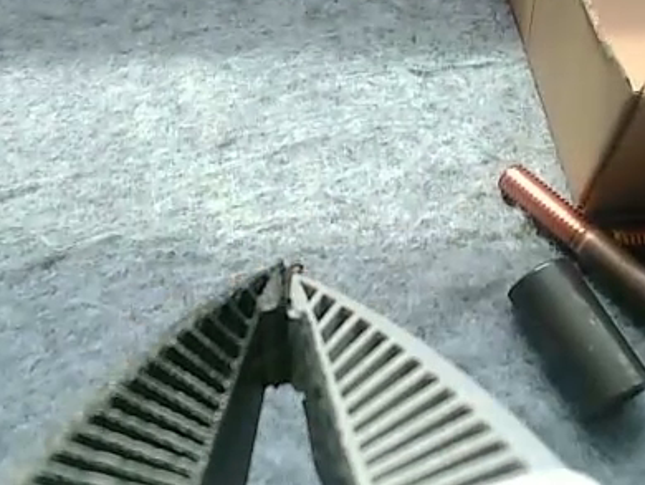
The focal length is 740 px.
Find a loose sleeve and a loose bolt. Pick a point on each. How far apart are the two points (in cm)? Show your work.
Loose sleeve: pixel (581, 336), depth ≈ 17.0 cm
Loose bolt: pixel (624, 278), depth ≈ 18.5 cm
Difference in the image plane ≈ 1.9 cm
Depth difference = 18.5 − 17.0 = 1.5 cm
Straight-line distance = √(difference in the image plane² + depth difference²) = √(1.9² + 1.5²) = 2.4 cm
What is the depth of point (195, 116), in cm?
22.9
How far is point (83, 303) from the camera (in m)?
0.19
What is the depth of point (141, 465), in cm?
8.5
